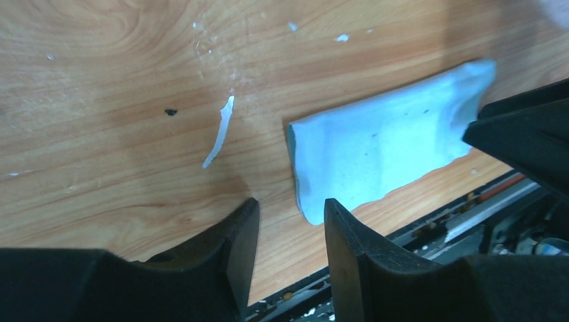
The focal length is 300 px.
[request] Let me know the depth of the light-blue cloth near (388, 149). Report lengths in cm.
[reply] 17.7 cm
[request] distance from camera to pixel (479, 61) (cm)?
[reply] 18.1 cm
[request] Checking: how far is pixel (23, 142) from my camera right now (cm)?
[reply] 10.4 cm
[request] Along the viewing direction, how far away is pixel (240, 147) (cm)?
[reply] 13.8 cm
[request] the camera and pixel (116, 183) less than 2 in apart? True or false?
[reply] False
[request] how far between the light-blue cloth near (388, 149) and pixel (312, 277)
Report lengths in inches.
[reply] 3.9 in
